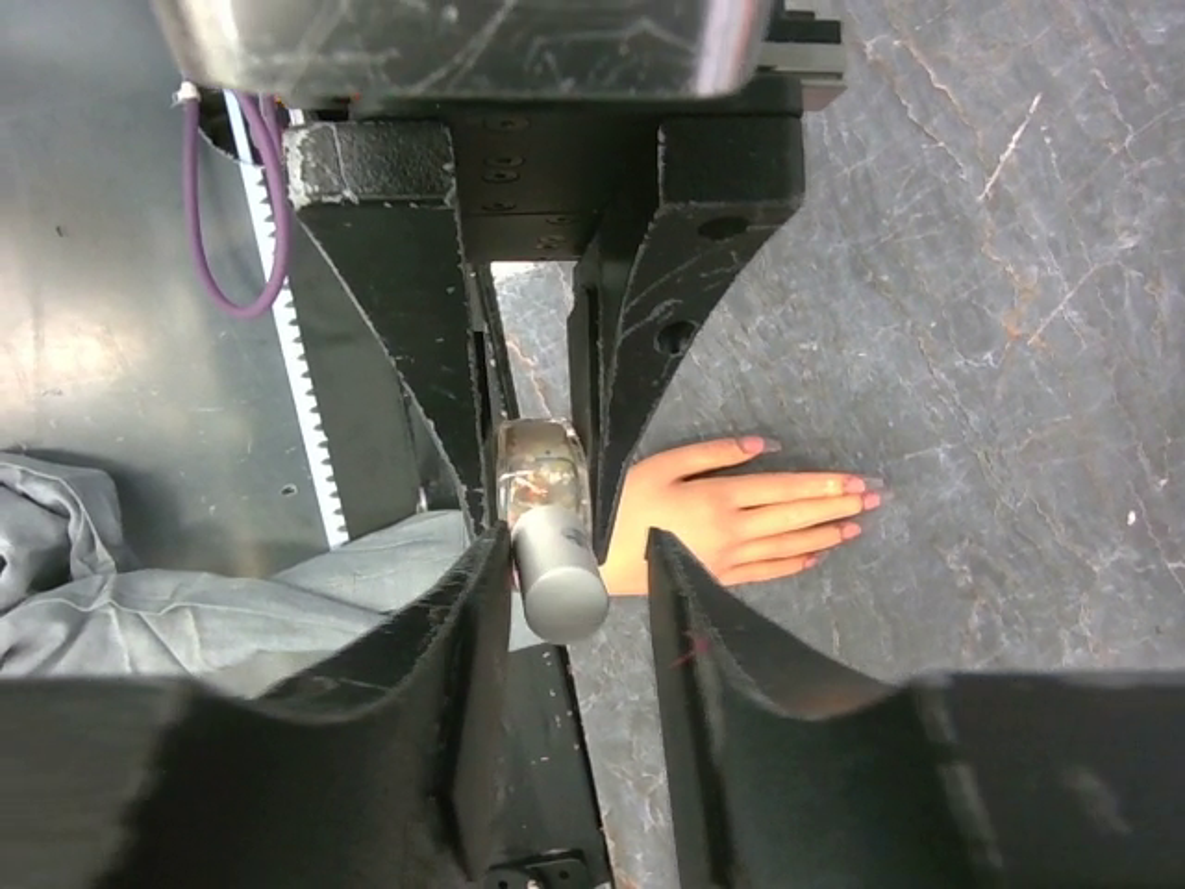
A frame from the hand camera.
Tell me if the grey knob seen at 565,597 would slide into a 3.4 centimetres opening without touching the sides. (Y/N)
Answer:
Y.
